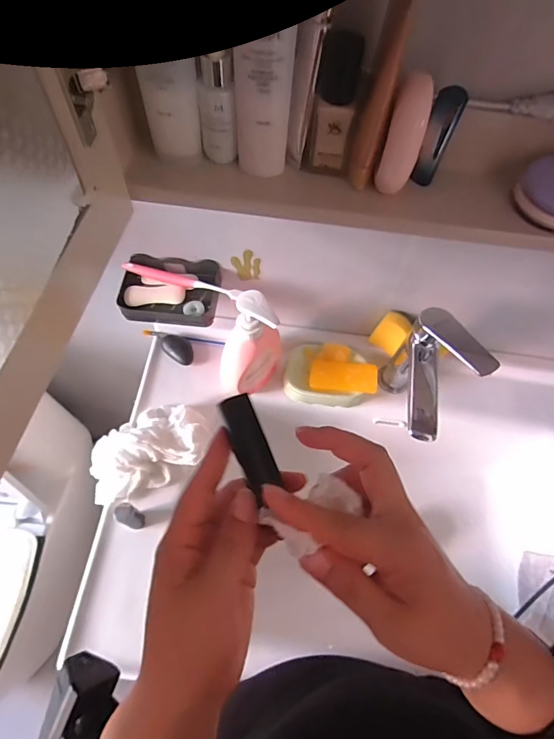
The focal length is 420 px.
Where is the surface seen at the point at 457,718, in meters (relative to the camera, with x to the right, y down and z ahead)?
(0.129, 0.249, 0.302)

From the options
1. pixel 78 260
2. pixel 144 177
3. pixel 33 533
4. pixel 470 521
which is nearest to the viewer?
pixel 78 260

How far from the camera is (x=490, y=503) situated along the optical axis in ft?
2.423

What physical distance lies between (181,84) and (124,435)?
43.3 centimetres

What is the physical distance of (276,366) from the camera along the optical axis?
0.676 metres

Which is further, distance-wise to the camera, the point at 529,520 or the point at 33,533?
the point at 33,533

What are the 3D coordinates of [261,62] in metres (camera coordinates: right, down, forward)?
(-0.011, -0.222, 0.306)

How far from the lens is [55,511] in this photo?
0.982m

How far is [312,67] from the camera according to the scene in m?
0.335

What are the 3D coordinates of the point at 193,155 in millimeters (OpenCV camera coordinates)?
(-76, -196, 387)

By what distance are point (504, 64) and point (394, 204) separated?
0.451 ft

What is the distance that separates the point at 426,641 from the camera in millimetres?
228

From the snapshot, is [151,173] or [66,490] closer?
[151,173]

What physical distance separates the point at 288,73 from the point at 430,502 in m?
0.714

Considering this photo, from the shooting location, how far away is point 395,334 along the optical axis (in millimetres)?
643

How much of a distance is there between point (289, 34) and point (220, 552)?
346mm

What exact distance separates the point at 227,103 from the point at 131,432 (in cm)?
42.5

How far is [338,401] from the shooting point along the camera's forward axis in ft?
2.141

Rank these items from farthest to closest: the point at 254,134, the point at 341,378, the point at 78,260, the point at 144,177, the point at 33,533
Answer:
the point at 33,533 > the point at 341,378 > the point at 144,177 > the point at 254,134 > the point at 78,260

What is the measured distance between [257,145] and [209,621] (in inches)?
14.14

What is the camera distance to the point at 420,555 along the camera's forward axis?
24.4 centimetres

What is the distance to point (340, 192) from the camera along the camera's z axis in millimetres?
402
